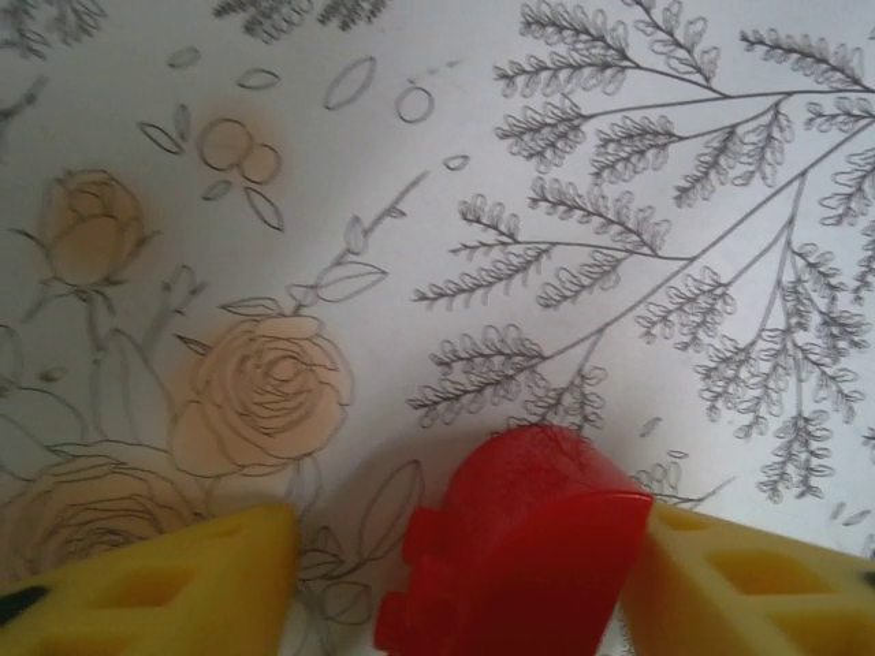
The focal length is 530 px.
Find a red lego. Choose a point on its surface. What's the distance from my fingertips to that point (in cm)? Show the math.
Where the fingertips would meet: pixel (452, 523), depth ≈ 9.4 cm
Red lego: pixel (521, 563), depth ≈ 6.8 cm
Forward = object depth − fingertip depth = 6.8 − 9.4 = -2.6 cm
Right of the fingertips ≈ 0.8 cm
Down from the fingertips ≈ -0.4 cm
Distance = √(forward² + right² + down²) = √((-2.6)² + 0.8² + (-0.4)²) = 2.7 cm
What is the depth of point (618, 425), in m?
0.099
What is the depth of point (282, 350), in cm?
9.2
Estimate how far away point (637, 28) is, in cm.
9.3
